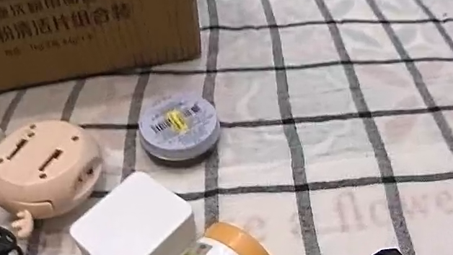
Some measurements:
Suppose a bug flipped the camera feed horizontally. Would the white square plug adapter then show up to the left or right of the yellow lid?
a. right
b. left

a. right

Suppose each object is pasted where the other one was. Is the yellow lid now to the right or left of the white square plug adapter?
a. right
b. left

b. left

